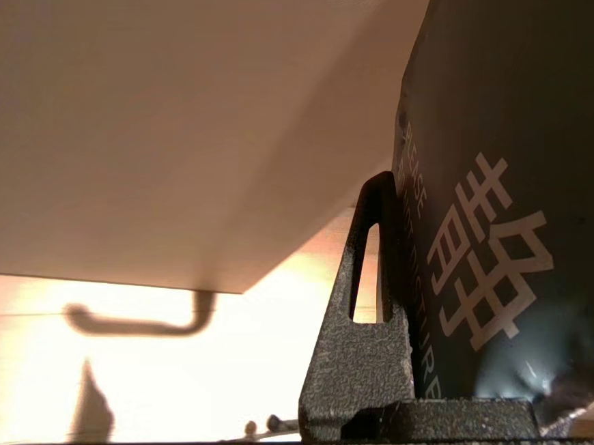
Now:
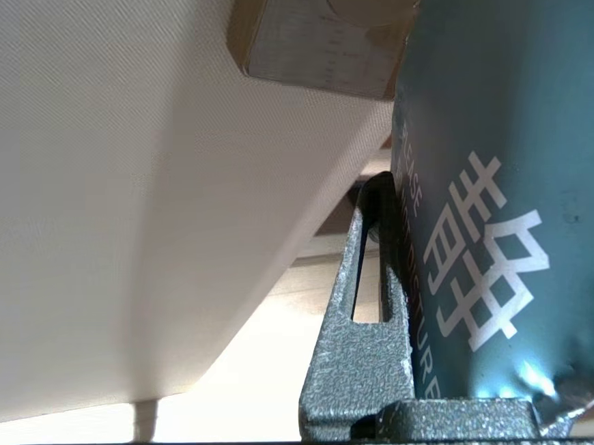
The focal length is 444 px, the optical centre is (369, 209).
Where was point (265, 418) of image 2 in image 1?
[306, 340]
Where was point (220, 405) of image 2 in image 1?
[269, 320]
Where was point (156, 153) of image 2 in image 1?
[351, 44]
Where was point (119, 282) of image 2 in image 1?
[257, 165]
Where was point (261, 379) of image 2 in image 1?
[307, 306]
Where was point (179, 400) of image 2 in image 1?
[235, 306]
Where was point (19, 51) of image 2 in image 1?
out of view
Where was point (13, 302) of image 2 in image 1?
[171, 163]
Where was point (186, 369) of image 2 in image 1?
[254, 276]
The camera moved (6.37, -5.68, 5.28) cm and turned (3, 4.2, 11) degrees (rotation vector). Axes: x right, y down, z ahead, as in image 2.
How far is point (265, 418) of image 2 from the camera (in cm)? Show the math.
In image 1: (306, 340)
Lens distortion: small
Corrected for the turn = (306, 340) rotated by (-3, -4.2, -11) degrees = (301, 380)
Shift in y = 380 - 418 = -38 px
Pixels from centre = 380 - 209 = 171 px
Depth = (focal length * move down - pixels from centre * move ahead) / shift = (444 * (-5.68) - 171 * 5.28) / (-38) = (-2521.92 - 902.88) / (-38) = -3424.8 / (-38) = 90.1 cm
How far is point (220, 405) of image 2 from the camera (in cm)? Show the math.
In image 1: (269, 320)
Lens distortion: small
Corrected for the turn = (269, 320) rotated by (-3, -4.2, -11) degrees = (259, 368)
Shift in x = 259 - 220 = 39 px
Pixels from centre = 259 - 369 = -110 px
Depth = (focal length * move right - pixels from centre * move ahead) / shift = (444 * 6.37 - (-110) * 5.28) / 39 = (2828.28 - (-580.8)) / 39 = 3409.08 / 39 = 87.4 cm
